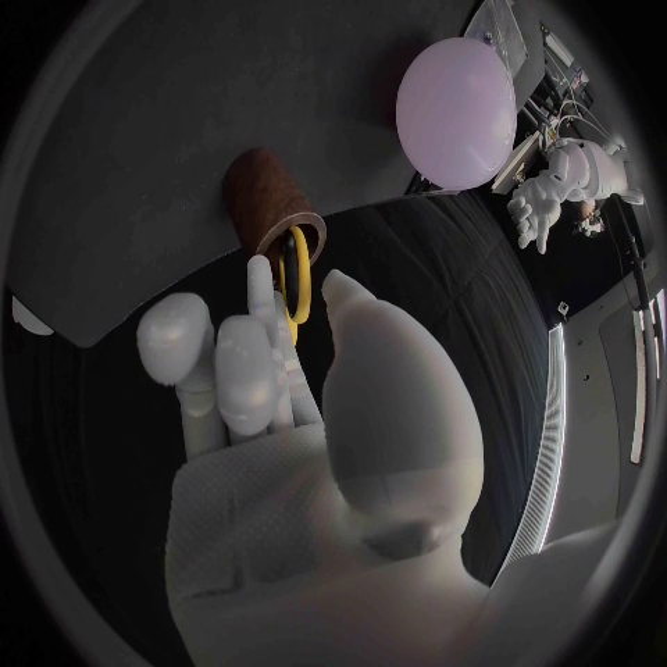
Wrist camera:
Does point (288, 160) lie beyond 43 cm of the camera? No.
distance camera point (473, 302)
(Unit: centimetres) It's about 92.8 cm away.
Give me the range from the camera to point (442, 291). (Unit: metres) 0.862 m or so.
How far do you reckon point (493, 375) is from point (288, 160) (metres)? Just about 1.255 m.
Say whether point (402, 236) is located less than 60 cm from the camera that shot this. No.
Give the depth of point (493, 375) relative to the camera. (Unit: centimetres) Around 83.1 cm.
